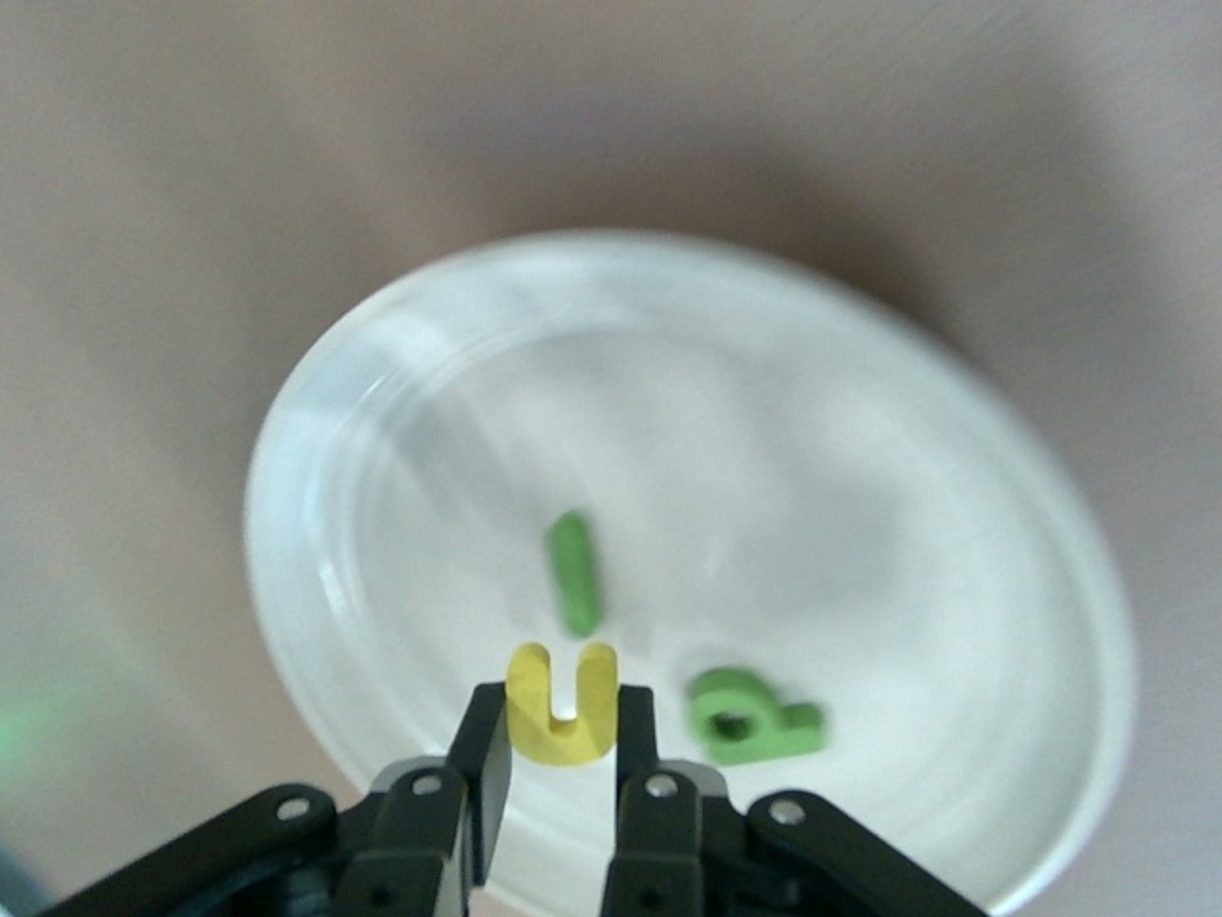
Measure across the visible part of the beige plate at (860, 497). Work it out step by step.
Actual size ≈ 20.1 cm
Edges: (252, 460), (1134, 637)
Size in pixels = sqrt((1134 - 252)^2 + (637 - 460)^2) = 900 px
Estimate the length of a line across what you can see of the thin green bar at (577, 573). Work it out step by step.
Actual size ≈ 1.1 cm
Edges: (553, 578), (598, 570)
Size in pixels = sqrt((598 - 553)^2 + (578 - 570)^2) = 46 px
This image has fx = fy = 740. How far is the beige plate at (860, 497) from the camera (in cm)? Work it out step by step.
Depth = focal length * actual size / size in pixels = 740 * 20.1 / 900 = 16.5 cm
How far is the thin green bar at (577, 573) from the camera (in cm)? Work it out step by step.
Depth = focal length * actual size / size in pixels = 740 * 1.1 / 46 = 17.7 cm
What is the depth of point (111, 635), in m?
0.269
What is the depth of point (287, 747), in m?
0.265
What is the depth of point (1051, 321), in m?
0.136
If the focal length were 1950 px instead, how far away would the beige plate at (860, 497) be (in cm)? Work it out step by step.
Depth = focal length * actual size / size in pixels = 1950 * 20.1 / 900 = 43.5 cm
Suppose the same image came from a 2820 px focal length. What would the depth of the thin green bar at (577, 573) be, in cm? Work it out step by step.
Depth = focal length * actual size / size in pixels = 2820 * 1.1 / 46 = 67.4 cm
